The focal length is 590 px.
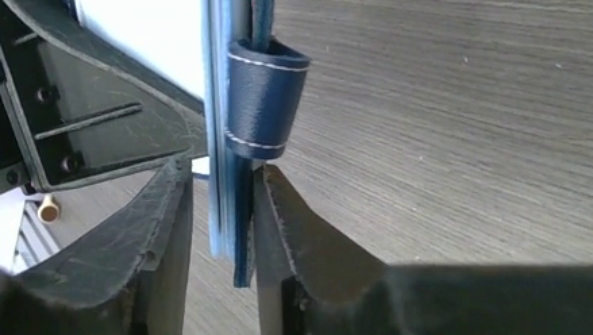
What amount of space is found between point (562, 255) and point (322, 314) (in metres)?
0.230

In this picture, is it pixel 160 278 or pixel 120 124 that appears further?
pixel 120 124

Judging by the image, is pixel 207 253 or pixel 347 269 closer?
pixel 347 269

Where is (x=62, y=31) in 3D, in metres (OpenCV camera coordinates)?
(-0.079, -0.045, 0.186)

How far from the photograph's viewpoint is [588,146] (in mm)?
243

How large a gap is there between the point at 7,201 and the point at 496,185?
0.682 metres

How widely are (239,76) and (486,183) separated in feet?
0.594

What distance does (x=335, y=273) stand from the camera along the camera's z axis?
7.9 centimetres

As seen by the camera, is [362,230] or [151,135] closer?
[151,135]

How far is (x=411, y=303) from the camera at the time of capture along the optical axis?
35 mm

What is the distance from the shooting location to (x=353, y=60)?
1.117ft

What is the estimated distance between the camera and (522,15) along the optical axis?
0.870 ft

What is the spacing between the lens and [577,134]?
0.246 meters

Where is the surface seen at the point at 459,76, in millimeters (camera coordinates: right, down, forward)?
(78, -44, 288)

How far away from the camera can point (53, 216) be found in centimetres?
67.8

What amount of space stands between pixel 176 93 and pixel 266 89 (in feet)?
0.235

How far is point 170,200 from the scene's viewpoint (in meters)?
0.110

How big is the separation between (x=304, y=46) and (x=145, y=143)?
19.2 cm

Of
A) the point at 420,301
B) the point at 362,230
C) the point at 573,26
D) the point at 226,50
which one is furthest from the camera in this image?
the point at 362,230

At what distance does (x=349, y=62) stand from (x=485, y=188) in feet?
0.366

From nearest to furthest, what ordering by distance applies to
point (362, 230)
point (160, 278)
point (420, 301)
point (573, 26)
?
point (420, 301)
point (160, 278)
point (573, 26)
point (362, 230)

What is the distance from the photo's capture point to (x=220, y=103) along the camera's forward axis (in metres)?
0.136

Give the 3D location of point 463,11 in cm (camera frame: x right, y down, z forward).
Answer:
(8.1, -7.6, 28.7)
